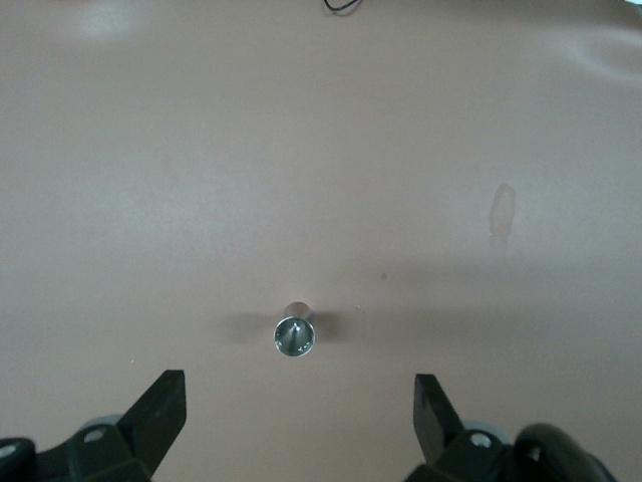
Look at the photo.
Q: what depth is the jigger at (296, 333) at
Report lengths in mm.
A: about 470 millimetres
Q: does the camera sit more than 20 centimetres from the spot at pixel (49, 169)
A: yes
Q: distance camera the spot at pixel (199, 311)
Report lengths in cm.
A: about 57.1 centimetres
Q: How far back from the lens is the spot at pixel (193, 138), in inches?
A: about 22.2 inches
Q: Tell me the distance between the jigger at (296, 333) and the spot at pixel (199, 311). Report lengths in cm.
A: about 18.1 centimetres
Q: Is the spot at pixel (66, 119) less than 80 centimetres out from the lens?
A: yes
